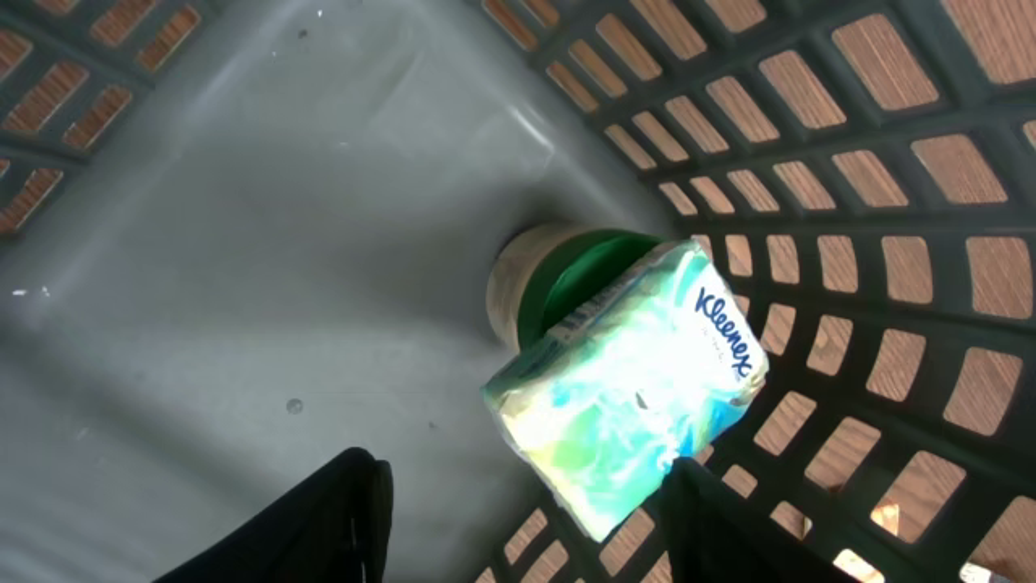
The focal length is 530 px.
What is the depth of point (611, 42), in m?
0.17
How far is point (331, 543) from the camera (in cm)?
7.6
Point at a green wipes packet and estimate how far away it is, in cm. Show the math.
Location: (638, 379)
Opposite edges: (535, 468), (732, 300)
Size in the image = sqrt((732 - 535)^2 + (468 - 300)^2) = 259 px
Actual size: about 7.2 cm
Distance = focal length * actual size / size in the image = 530 * 7.2 / 259 = 14.7 cm
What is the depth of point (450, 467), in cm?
25.5
